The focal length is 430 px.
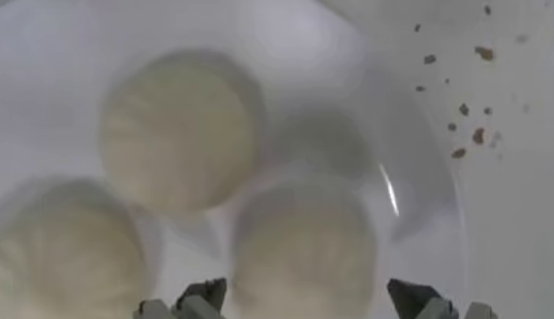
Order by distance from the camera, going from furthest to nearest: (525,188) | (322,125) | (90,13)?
1. (525,188)
2. (322,125)
3. (90,13)

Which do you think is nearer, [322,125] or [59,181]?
[59,181]

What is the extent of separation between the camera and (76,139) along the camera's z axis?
23.5cm

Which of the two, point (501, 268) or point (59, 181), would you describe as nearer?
point (59, 181)

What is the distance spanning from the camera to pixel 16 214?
227 mm

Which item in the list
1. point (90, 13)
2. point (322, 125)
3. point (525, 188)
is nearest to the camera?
point (90, 13)

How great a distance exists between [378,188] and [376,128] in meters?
0.036

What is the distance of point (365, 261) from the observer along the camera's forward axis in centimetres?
26.0

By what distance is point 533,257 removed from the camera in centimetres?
28.5

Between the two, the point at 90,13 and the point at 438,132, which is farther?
the point at 438,132

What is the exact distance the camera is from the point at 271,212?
0.253 meters

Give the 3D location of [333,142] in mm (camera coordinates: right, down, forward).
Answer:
(34, -10, 259)

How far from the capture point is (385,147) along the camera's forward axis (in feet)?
0.855

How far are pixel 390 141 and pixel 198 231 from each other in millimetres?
125

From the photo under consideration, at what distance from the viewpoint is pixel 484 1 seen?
29.4cm

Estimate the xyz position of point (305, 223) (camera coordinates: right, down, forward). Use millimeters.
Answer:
(17, 38, 256)

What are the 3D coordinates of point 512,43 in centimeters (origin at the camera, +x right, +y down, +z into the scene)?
(16.1, -7.9, 29.6)

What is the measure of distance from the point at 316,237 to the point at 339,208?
0.073ft

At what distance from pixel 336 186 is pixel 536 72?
167mm

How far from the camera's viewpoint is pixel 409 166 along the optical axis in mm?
261

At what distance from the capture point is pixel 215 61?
0.248 meters

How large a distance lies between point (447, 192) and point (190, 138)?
6.17 inches

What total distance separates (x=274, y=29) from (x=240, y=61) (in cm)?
2.6
